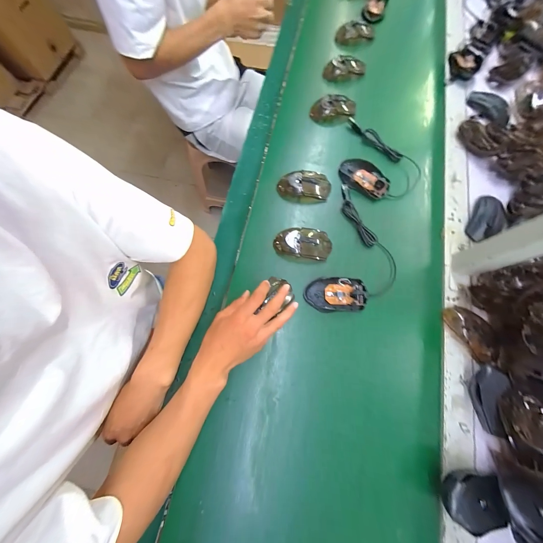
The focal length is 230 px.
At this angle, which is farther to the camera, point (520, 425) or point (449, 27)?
point (449, 27)

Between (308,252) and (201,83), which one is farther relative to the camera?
(201,83)

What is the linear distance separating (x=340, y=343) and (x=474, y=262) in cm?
34.2

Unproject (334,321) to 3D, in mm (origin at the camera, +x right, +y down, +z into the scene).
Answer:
(173, 138, 626)

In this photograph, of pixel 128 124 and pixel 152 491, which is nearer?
pixel 152 491

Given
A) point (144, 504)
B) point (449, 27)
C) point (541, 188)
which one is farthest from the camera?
point (449, 27)

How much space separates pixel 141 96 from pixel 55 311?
199.9cm

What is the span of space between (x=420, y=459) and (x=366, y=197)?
50.8cm

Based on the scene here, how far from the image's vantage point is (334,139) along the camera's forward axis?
531 mm

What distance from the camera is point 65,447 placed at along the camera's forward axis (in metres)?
0.257

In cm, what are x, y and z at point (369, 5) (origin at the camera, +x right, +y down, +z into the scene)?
(28.3, -77.0, 66.0)

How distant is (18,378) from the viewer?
0.211 metres

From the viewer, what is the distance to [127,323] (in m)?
0.370

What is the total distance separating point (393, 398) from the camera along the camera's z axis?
49.6cm

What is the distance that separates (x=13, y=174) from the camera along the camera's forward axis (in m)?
0.175

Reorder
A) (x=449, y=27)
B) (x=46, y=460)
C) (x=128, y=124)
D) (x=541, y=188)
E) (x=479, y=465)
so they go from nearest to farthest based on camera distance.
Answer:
(x=46, y=460), (x=479, y=465), (x=541, y=188), (x=449, y=27), (x=128, y=124)

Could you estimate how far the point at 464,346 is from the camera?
414 mm

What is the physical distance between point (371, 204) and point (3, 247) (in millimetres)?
552

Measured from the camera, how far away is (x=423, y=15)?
30.65 inches

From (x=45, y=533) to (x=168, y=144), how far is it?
190.4cm

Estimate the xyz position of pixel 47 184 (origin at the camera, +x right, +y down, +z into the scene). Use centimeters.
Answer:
(-18.9, -7.4, 19.3)

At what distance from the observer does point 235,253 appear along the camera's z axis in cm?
44.2

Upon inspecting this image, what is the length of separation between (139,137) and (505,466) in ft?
7.278
